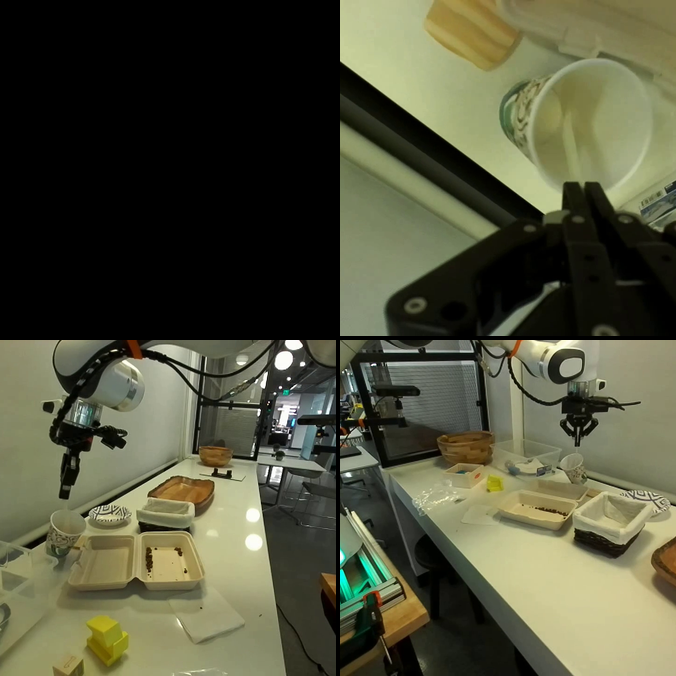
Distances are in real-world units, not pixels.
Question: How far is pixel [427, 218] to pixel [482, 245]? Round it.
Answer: 11 inches

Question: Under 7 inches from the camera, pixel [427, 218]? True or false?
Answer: False

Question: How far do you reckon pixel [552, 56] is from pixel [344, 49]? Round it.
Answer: 7 inches

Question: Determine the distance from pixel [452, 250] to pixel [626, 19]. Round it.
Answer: 11 inches

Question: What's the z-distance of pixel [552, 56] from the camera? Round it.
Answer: 12 inches

